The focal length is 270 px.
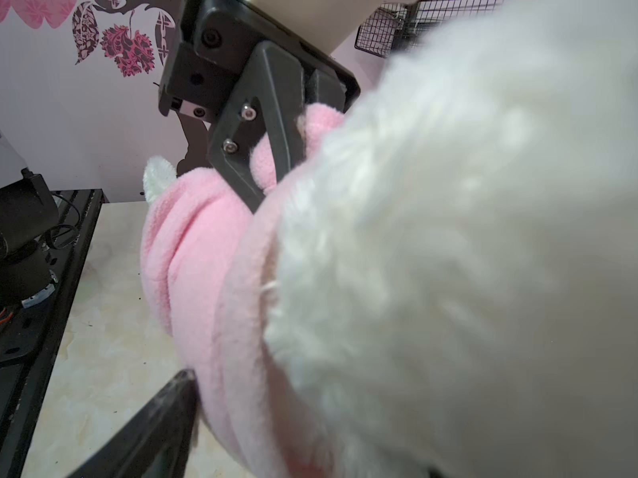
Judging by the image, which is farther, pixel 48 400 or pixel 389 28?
pixel 389 28

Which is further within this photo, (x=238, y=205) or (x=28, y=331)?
(x=28, y=331)

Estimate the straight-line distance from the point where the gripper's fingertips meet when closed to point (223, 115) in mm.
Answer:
119

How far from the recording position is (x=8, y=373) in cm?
25.9

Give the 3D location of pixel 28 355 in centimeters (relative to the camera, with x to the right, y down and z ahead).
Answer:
(-30.6, 11.5, 27.1)

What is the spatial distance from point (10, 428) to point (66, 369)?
0.05 metres

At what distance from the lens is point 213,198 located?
12.2 centimetres

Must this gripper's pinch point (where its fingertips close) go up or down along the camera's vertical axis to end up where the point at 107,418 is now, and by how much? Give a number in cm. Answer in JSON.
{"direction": "down", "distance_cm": 11.2}

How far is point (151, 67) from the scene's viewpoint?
0.51 meters

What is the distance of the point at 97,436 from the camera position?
0.780 feet

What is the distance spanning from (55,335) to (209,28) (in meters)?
0.38

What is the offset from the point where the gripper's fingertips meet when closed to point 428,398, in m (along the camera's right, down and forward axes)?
(0.027, -0.019, -0.044)

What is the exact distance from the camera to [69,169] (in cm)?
52.9

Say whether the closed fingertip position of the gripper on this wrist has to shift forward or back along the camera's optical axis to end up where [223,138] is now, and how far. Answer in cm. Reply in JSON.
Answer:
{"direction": "forward", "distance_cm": 3.8}

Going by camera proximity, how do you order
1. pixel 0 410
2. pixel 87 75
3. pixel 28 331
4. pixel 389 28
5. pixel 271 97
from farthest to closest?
pixel 389 28 → pixel 87 75 → pixel 28 331 → pixel 0 410 → pixel 271 97

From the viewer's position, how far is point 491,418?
0.05 metres

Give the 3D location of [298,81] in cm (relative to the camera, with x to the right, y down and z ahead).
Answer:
(-0.9, -6.5, 11.5)

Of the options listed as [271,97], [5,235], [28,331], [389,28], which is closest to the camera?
[271,97]

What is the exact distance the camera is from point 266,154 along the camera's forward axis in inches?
4.76

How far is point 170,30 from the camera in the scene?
495mm

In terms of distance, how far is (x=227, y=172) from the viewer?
0.441 ft

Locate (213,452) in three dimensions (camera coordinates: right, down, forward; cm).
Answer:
(-9.6, 18.1, 24.7)

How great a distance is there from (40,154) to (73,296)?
35.1cm

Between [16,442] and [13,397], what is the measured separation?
4.7 cm

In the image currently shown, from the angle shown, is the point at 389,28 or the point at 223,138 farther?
the point at 389,28

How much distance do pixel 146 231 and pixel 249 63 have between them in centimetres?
8.6

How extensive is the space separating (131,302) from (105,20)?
47.6 centimetres
